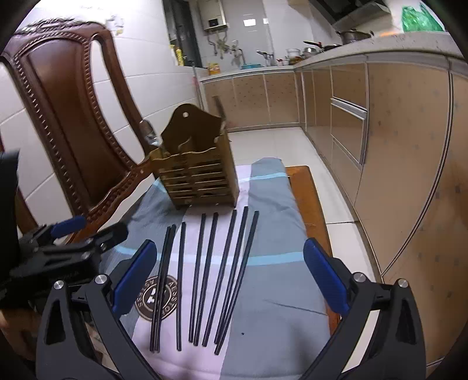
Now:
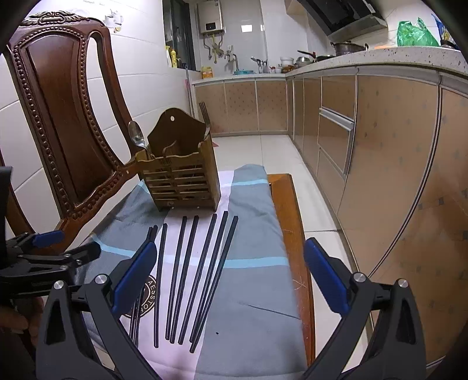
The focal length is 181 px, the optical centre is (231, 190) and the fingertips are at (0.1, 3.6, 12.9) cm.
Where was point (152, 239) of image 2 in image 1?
[170, 239]
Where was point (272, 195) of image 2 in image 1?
[292, 188]
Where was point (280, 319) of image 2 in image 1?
[308, 317]
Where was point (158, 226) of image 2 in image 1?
[177, 225]
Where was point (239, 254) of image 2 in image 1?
[263, 250]
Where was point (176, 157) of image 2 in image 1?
[192, 153]
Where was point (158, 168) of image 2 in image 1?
[174, 166]
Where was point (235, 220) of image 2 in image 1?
[256, 215]
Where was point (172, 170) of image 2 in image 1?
[189, 167]
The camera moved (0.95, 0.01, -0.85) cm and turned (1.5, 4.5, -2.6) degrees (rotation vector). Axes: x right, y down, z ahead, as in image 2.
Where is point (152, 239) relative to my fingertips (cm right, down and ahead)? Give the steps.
In image 1: (170, 239)
Lens distortion: small
Corrected for the turn = (170, 239) rotated by (-1.5, -4.5, 2.6) degrees = (151, 242)
Shift in y = 242 − 239 = 3 px, too small to triangulate
Depth ≈ 30.4 cm
Right of the camera ≈ -14.7 cm
Down from the camera ≈ 9.1 cm
From the fingertips = (right, down, depth) − fingertips = (-14.7, 9.1, 30.4) − (0.1, 3.6, 12.9) = (-14.8, 5.5, 17.5) cm
Would the fingertips close on that exact spot? no
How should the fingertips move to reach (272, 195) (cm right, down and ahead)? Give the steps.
In image 1: (292, 188)
Lens distortion: small
Corrected for the turn = (292, 188) rotated by (-1.5, -4.5, 2.6) degrees = (276, 195)
Shift in x = 276 − 272 = 4 px, too small to triangulate
Depth ≈ 37.6 cm
Right of the camera = (x − centre x) × depth / focal length = (272 − 231) × 37.6 / 181 = 8.5 cm
Down from the camera = (y − centre y) × depth / focal length = (195 − 190) × 37.6 / 181 = 1.0 cm
From the fingertips = (right, down, depth) − fingertips = (8.5, 1.0, 37.6) − (0.1, 3.6, 12.9) = (8.4, -2.6, 24.7) cm
Would the fingertips close on that exact spot? no
